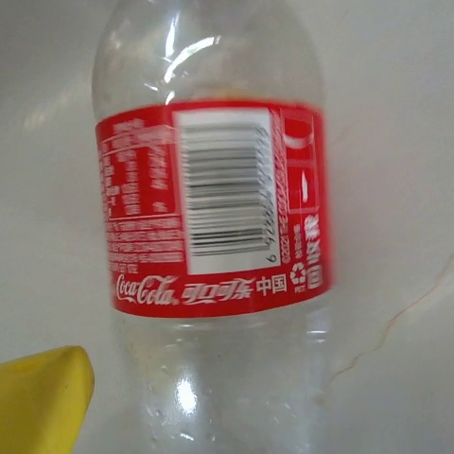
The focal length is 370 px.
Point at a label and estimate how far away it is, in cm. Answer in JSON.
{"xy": [214, 193], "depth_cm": 8.0}
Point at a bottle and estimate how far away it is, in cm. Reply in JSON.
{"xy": [207, 85], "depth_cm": 13.5}
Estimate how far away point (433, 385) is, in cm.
14.2
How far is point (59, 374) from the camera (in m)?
0.08
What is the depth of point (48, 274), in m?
0.14
